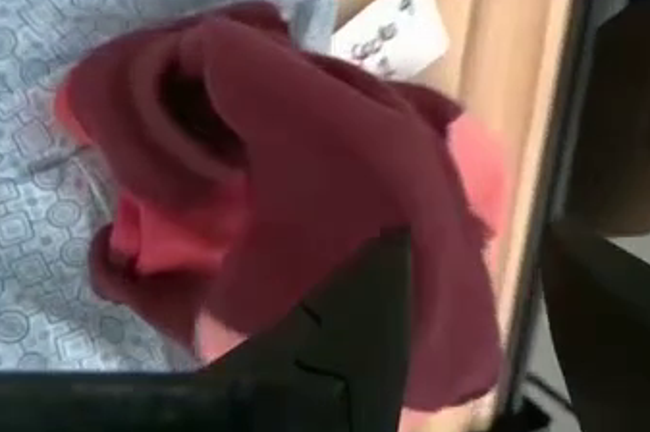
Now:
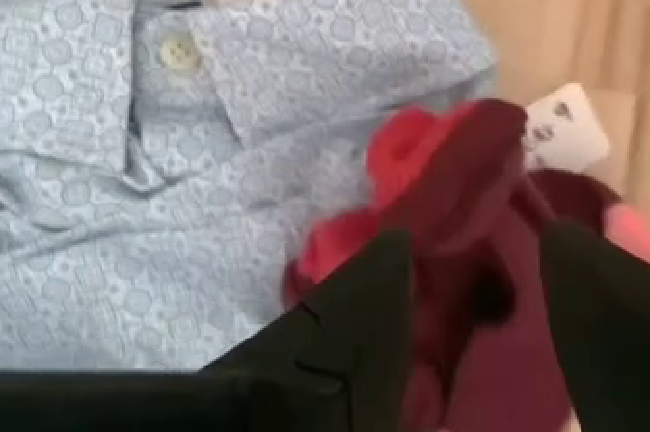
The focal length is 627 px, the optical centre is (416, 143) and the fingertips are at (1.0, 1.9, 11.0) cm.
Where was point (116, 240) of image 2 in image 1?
out of view
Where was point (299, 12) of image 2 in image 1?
out of view
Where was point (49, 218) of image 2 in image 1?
out of view
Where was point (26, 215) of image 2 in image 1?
out of view
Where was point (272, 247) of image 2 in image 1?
[70, 217]
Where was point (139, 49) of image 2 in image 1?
out of view
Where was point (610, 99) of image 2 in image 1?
out of view
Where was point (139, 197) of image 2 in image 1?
out of view
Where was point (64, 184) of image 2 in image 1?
out of view
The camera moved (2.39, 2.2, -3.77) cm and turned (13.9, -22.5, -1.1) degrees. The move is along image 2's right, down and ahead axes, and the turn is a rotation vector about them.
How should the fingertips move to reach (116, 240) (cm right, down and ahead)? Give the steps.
Same point in image 1: out of view, so can't triangulate
Estimated depth ~ 18.2 cm
Right of the camera = (x - centre x) * depth / focal length = (116 - 416) * 18.2 / 627 = -8.7 cm
Down from the camera = (y - centre y) * depth / focal length = (240 - 143) * 18.2 / 627 = 2.8 cm
From the fingertips = (right, down, depth) - fingertips = (-8.7, 2.8, 18.2) - (1.0, 1.9, 11.0) = (-9.7, 0.9, 7.2) cm
Between the fingers? no
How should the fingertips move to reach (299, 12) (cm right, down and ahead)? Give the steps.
Same point in image 1: out of view, so can't triangulate
Estimated depth ~ 18.6 cm
Right of the camera = (x - centre x) * depth / focal length = (299 - 416) * 18.6 / 627 = -3.5 cm
Down from the camera = (y - centre y) * depth / focal length = (12 - 143) * 18.6 / 627 = -3.9 cm
From the fingertips = (right, down, depth) - fingertips = (-3.5, -3.9, 18.6) - (1.0, 1.9, 11.0) = (-4.5, -5.8, 7.6) cm
Between the fingers? no
